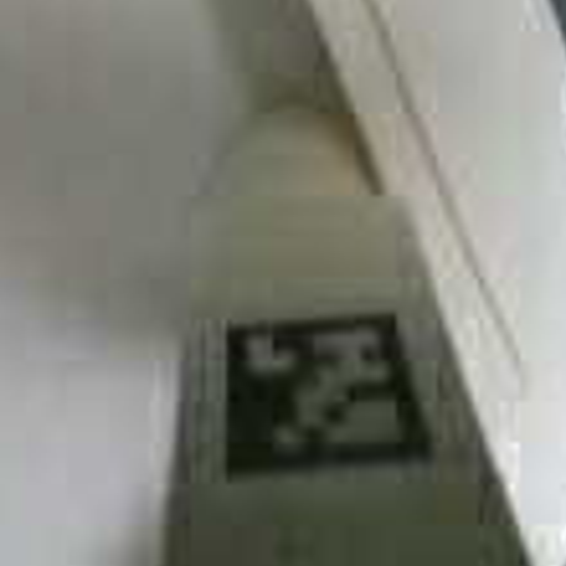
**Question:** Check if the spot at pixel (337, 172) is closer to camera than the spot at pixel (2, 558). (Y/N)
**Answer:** Y

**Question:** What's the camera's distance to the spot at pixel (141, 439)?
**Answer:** around 15.5 cm

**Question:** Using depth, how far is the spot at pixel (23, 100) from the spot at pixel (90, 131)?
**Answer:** around 1.2 cm

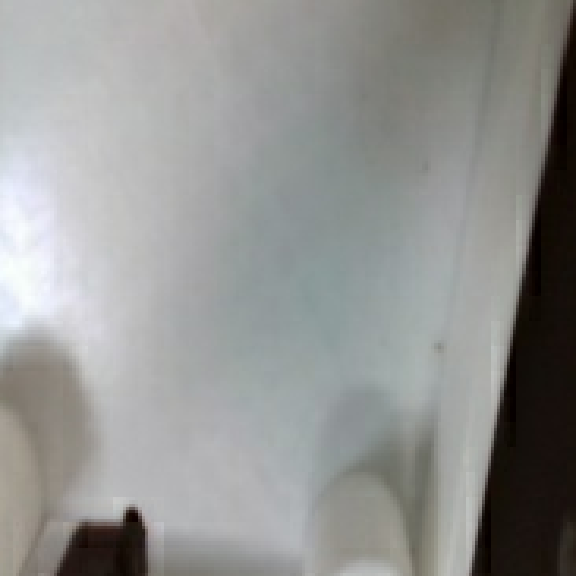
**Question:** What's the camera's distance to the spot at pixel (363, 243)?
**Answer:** around 14.4 cm

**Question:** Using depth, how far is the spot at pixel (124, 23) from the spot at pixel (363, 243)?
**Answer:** around 7.4 cm

